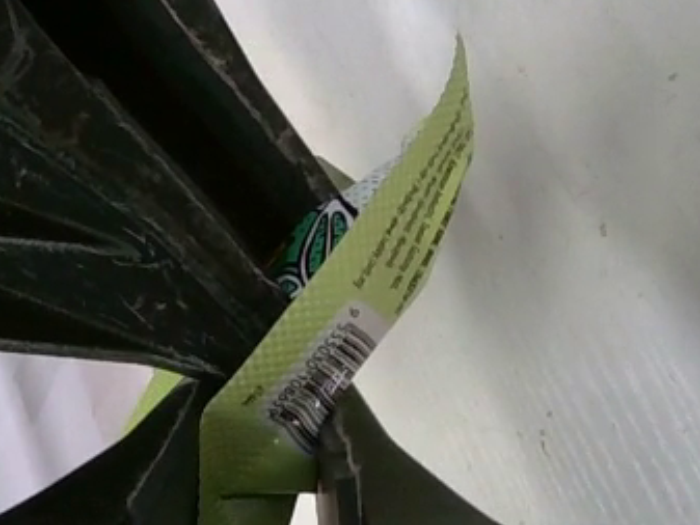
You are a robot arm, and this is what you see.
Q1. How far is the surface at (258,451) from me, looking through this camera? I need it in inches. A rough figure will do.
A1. 5 inches.

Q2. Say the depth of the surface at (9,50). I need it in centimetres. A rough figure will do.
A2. 10 centimetres.

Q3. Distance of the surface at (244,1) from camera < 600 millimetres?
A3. Yes.

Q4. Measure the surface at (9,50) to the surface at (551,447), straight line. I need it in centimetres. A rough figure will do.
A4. 15 centimetres.

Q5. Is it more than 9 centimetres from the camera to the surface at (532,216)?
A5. Yes.

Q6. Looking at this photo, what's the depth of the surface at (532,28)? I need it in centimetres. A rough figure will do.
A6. 18 centimetres.

